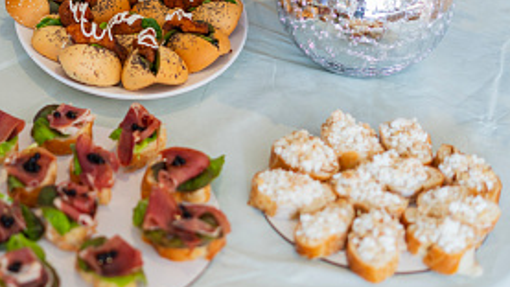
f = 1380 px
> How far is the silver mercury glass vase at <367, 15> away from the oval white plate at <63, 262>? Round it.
46 centimeters.
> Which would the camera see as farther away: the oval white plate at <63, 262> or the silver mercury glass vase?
The silver mercury glass vase.
